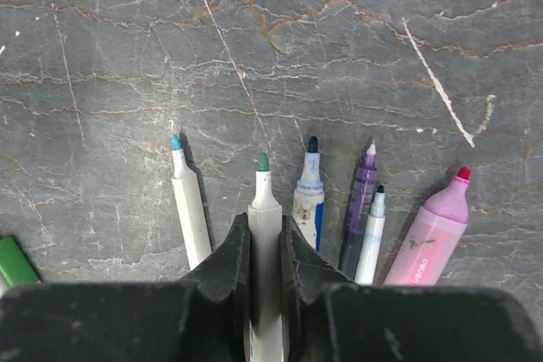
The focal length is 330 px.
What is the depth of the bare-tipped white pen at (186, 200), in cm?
17.2
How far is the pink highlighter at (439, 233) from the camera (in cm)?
15.1
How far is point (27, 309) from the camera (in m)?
0.03
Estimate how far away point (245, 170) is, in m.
0.17
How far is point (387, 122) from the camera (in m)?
0.16
